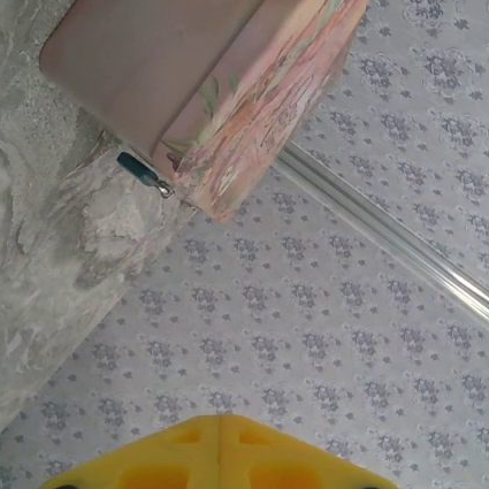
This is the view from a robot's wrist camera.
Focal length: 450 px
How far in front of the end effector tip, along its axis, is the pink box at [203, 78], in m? 0.141
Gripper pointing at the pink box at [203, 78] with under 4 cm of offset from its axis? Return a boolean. false
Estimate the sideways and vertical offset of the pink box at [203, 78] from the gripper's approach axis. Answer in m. 0.006 to the left and 0.062 up
